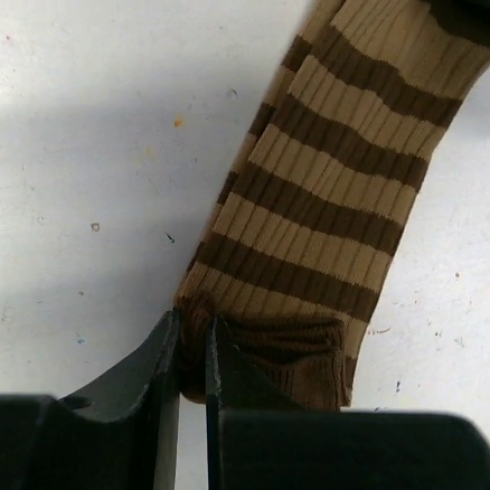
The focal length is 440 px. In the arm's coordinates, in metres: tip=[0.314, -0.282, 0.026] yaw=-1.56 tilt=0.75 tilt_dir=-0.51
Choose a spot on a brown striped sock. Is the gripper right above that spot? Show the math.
Brown striped sock: pixel (376, 75)
Going straight down, the gripper lands at: (186, 314)
Gap right in the image ~ 0.075 m
Gap up in the image ~ 0.085 m
Image right, in the arm's axes = (cos(yaw), sin(yaw)) = (cos(-1.56), sin(-1.56)) = (0.011, -1.000)
Image up, in the arm's axes = (-sin(yaw), cos(yaw)) = (1.000, 0.011)
Move = gap right * image right + gap up * image up = 0.075 * (0.011, -1.000) + 0.085 * (1.000, 0.011) = (0.086, -0.074) m
New position = tip + move = (0.314, -0.282) + (0.086, -0.074) = (0.400, -0.356) m
Length of the move = sqrt(0.086**2 + (-0.074)**2) = 0.113 m
Lined up (within 0.02 m)? 0.113 >= 0.02, so no
